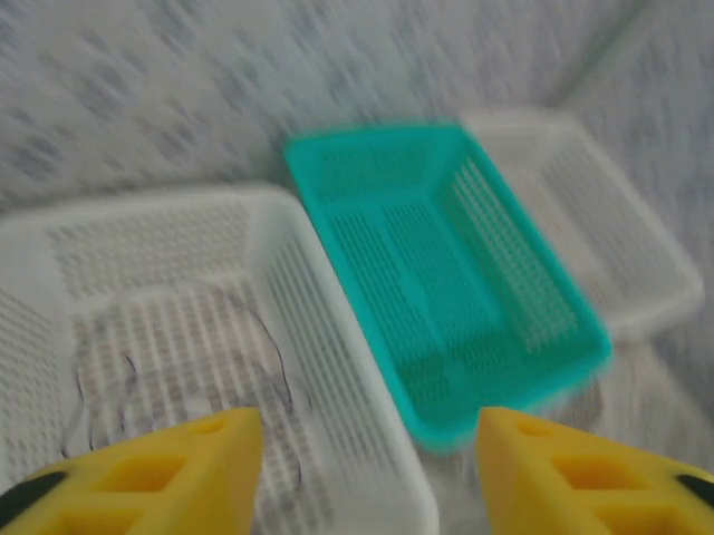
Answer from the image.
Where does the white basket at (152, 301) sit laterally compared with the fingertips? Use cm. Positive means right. -21.3
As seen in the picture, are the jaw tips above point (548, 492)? yes
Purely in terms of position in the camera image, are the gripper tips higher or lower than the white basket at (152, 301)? lower
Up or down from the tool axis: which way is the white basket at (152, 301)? down
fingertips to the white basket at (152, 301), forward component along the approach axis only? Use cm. 30.4
